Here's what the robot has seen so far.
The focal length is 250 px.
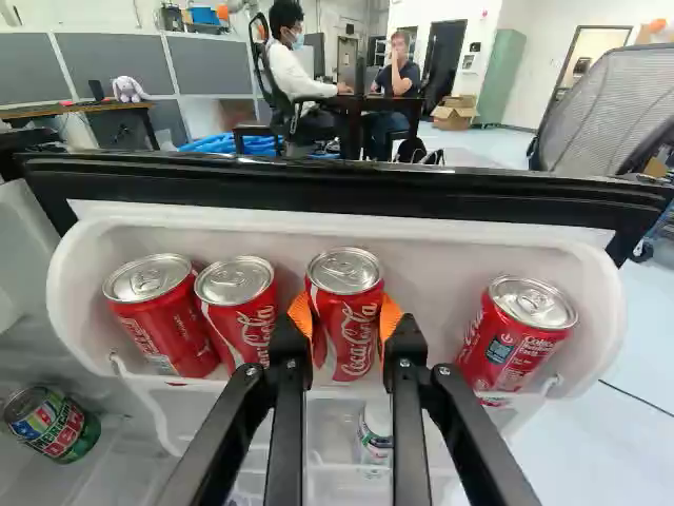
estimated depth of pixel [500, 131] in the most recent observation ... 570 centimeters
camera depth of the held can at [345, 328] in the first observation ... 18 centimeters
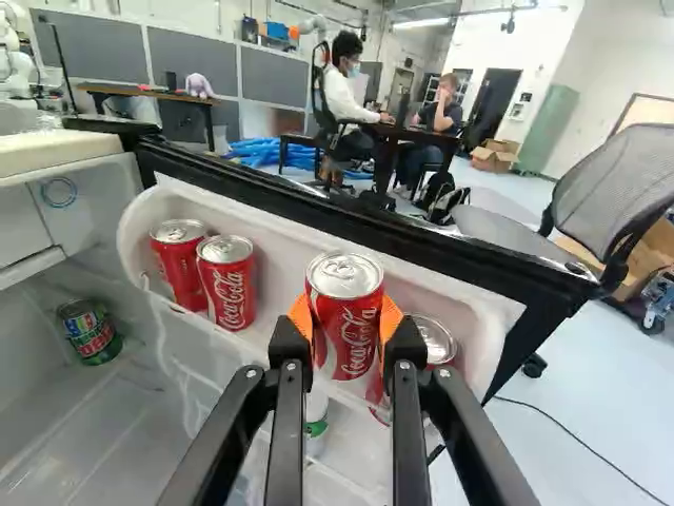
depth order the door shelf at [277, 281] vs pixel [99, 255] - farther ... pixel [99, 255]
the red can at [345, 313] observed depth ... 16 centimeters
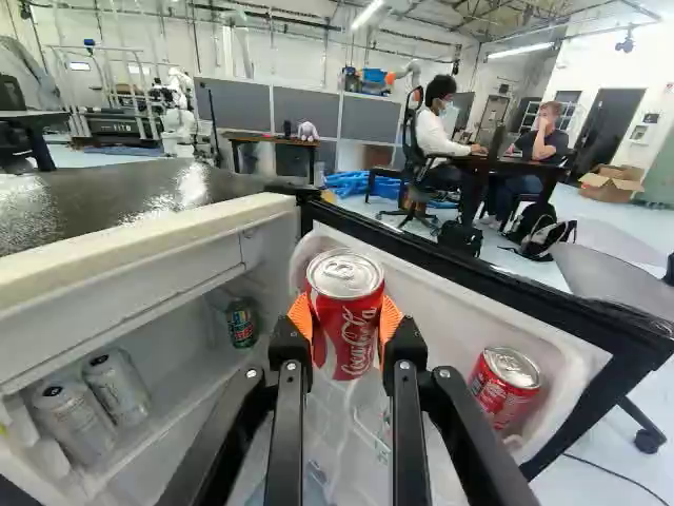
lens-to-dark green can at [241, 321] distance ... 58 centimeters
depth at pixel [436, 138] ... 208 centimeters
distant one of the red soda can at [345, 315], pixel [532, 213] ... pixel [532, 213]
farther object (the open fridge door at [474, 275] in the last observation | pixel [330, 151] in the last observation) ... pixel [330, 151] in the last observation
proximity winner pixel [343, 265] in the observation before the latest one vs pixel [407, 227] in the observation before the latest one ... pixel [343, 265] in the observation before the latest one
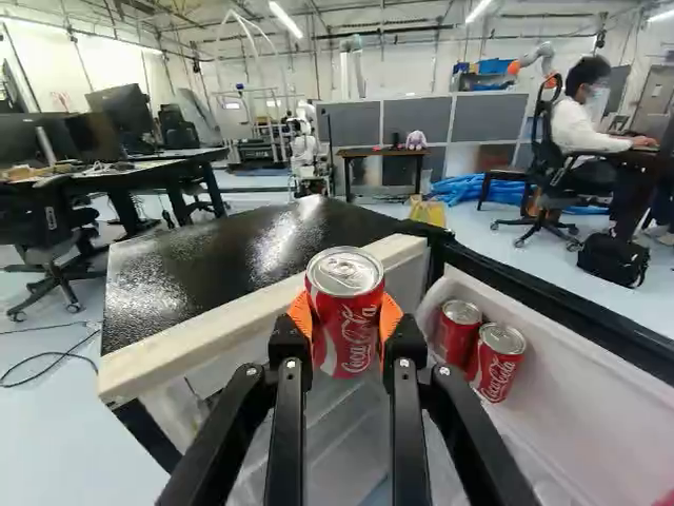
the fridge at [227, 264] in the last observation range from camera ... 38 centimeters
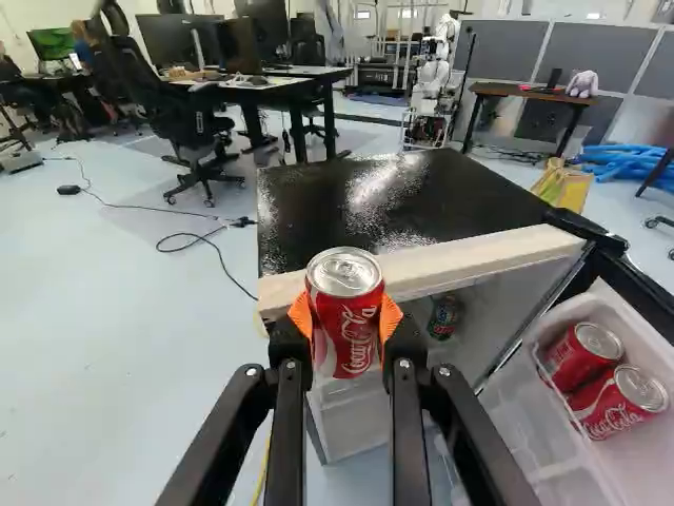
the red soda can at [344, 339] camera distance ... 19 centimeters
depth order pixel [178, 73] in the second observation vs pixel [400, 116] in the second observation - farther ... pixel [178, 73] in the second observation
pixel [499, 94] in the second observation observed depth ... 584 centimeters
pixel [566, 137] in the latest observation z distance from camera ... 244 centimeters
